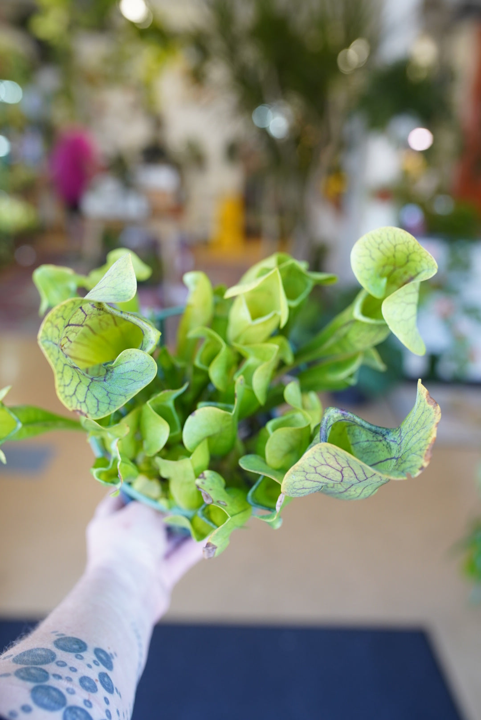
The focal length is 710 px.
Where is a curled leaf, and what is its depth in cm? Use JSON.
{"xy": [365, 452], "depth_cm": 40.8}
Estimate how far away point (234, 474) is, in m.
0.466
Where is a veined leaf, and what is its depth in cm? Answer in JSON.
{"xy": [100, 345], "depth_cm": 42.8}
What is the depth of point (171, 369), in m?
0.473
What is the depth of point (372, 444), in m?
0.406
